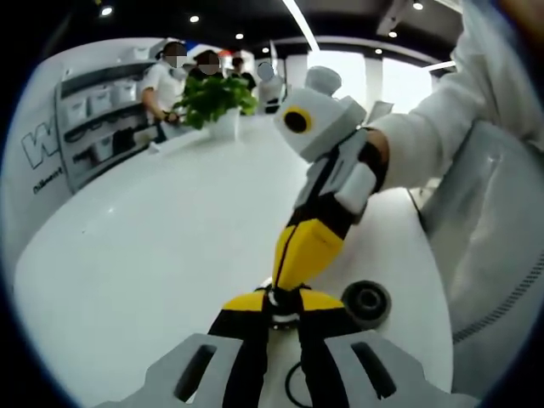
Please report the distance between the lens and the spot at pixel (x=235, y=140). 65.6 cm
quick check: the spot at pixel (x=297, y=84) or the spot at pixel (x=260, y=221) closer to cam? The spot at pixel (x=260, y=221)
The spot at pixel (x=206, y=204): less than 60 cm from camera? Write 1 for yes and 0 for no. 1
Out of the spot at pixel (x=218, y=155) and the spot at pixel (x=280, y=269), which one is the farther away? The spot at pixel (x=218, y=155)
